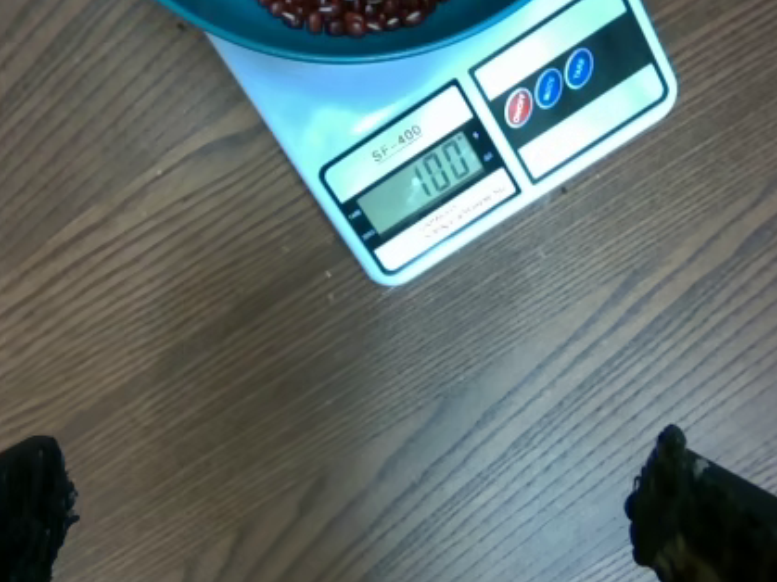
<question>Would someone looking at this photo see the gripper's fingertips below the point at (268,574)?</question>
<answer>No.</answer>
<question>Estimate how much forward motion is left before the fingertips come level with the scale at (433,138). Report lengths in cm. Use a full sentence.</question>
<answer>Ignoring sideways offset, the scale at (433,138) is ahead of the fingertips along the tool axis by 17.5cm.</answer>
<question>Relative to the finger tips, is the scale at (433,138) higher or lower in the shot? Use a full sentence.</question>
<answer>In the shot, the scale at (433,138) appears higher than the finger tips.</answer>
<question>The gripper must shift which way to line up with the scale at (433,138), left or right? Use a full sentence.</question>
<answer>The scale at (433,138) lies to the gripper's right.</answer>
